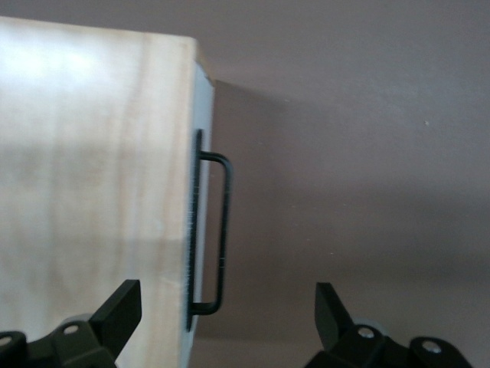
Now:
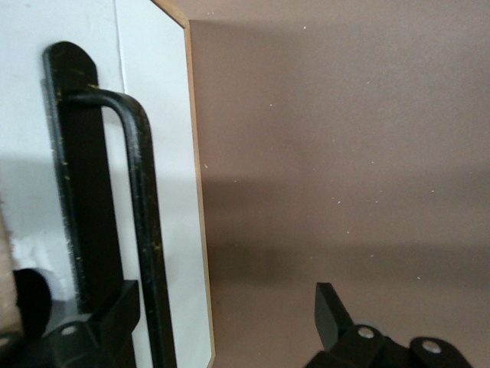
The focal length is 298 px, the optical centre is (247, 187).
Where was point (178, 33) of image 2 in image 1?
[210, 91]
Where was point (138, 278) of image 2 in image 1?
[197, 245]
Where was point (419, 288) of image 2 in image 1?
[332, 260]
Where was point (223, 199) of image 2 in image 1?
[221, 199]
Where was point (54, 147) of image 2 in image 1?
[192, 180]
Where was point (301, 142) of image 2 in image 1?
[276, 168]
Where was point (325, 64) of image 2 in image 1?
[296, 124]
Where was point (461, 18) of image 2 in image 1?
[369, 113]
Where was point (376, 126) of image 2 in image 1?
[320, 165]
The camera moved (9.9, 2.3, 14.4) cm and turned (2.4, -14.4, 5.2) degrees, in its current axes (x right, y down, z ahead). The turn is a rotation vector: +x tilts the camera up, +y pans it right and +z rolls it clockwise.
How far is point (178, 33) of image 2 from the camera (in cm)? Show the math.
Same point in image 1: (210, 91)
Lens distortion: small
With the camera's turn undone = (210, 91) rotated by (-2.4, 14.4, -5.2) degrees = (277, 105)
Shift in x = 277 - 178 = 99 px
Pixels from centre = 277 - 247 = 30 px
Depth = (focal length * move right - pixels from centre * move ahead) / shift = (298 * 9.9 - 30 * 14.4) / 99 = (2950.2 - 432) / 99 = 2518.2 / 99 = 25.4 cm
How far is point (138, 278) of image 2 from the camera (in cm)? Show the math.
Same point in image 1: (197, 245)
Lens distortion: small
With the camera's turn undone = (197, 245) rotated by (-2.4, 14.4, -5.2) degrees = (278, 258)
Shift in x = 278 - 138 = 140 px
Pixels from centre = 278 - 247 = 31 px
Depth = (focal length * move right - pixels from centre * move ahead) / shift = (298 * 9.9 - 31 * 14.4) / 140 = (2950.2 - 446.4) / 140 = 2503.8 / 140 = 17.9 cm
